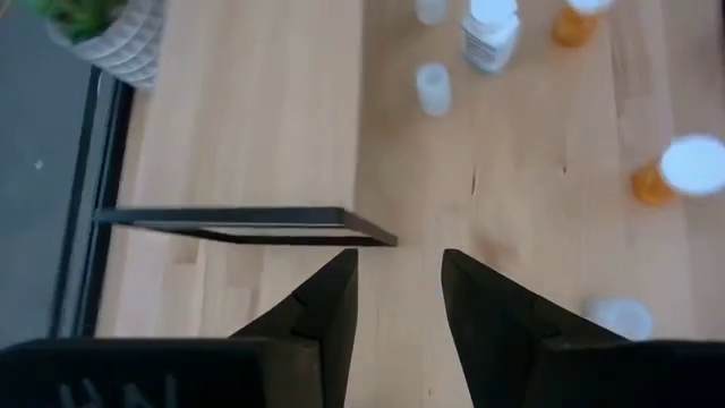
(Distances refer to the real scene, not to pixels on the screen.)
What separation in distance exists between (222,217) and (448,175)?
0.778 ft

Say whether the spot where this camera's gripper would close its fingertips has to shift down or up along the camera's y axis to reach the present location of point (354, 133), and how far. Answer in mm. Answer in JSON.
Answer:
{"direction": "up", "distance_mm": 74}

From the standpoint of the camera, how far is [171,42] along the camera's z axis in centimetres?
33.1

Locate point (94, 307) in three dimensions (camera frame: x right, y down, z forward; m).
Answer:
(-0.357, 0.131, 0.477)

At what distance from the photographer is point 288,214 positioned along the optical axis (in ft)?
0.782

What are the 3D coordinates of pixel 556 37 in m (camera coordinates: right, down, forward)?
(0.202, -0.179, 0.384)

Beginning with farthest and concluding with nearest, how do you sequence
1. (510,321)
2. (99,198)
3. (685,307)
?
(99,198), (685,307), (510,321)

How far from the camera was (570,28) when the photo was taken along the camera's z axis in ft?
1.181

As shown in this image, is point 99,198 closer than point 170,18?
No

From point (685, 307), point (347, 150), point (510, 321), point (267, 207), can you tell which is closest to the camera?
point (510, 321)

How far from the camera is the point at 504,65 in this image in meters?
0.395

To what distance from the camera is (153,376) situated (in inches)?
1.37

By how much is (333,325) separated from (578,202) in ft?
1.174

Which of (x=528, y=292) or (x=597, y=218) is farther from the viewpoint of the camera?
(x=597, y=218)

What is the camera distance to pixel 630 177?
348mm

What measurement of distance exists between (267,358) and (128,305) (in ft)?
1.760

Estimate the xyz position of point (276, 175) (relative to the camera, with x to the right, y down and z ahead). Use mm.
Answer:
(-68, -25, 279)

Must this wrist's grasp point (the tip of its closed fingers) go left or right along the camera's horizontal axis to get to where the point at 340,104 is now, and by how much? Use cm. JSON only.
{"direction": "left", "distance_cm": 2.9}

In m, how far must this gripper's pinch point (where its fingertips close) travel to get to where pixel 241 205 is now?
0.203

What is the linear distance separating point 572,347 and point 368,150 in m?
0.379

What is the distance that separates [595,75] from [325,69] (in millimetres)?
282

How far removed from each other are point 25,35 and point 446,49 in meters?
2.896

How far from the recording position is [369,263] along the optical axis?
15.61 inches

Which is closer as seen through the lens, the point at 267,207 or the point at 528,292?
the point at 528,292

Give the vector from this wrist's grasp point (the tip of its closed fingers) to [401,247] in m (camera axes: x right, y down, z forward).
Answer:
(0.028, 0.023, 0.281)

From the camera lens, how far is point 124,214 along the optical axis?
274mm

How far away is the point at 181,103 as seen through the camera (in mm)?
315
